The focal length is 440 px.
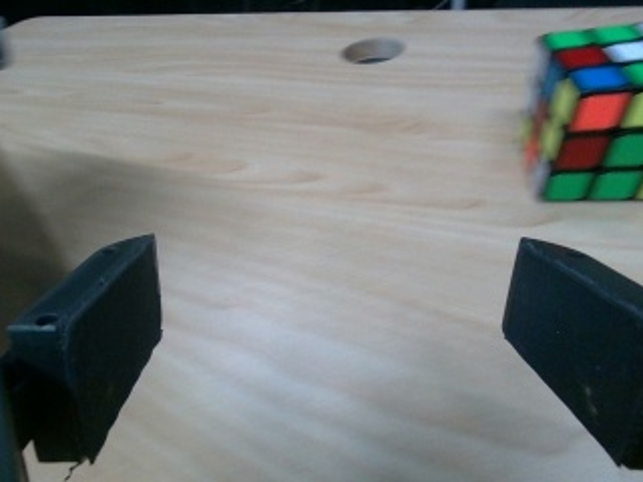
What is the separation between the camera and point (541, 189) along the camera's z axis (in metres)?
0.208

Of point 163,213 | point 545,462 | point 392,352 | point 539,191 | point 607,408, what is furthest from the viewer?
point 163,213

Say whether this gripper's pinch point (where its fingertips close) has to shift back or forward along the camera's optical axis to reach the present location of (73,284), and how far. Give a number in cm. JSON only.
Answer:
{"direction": "back", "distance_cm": 4.1}

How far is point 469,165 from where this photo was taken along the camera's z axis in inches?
9.29

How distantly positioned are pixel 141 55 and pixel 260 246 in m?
0.324

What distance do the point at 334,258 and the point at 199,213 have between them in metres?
0.083

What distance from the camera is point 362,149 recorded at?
0.259 meters

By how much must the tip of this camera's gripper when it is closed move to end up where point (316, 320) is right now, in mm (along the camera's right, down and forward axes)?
(-3, 26, 65)

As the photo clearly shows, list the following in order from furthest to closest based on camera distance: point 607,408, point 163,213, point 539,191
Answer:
1. point 163,213
2. point 539,191
3. point 607,408

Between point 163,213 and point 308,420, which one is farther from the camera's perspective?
point 163,213

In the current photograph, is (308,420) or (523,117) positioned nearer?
(308,420)

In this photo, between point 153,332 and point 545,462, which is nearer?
point 153,332

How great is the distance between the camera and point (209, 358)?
0.171m

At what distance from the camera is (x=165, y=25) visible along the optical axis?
484 mm

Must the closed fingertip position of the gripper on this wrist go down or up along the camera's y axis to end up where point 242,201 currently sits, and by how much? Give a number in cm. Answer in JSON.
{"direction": "up", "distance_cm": 2.8}

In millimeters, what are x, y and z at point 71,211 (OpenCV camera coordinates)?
(-151, -18, 252)

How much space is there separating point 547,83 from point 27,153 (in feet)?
1.121

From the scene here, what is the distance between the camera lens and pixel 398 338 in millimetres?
168

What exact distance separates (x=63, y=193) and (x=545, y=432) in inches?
11.07

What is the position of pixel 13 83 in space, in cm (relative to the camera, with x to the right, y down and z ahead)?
(-31.9, -16.4, 42.6)

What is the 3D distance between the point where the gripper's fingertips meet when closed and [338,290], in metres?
0.077

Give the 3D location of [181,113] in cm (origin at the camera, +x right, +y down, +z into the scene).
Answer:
(-10.6, -9.7, 32.3)

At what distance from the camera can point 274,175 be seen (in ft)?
0.826

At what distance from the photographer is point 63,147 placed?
312 millimetres

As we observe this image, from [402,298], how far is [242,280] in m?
0.072

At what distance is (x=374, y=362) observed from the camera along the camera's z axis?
0.162 m

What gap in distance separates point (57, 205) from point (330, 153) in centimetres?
17.1
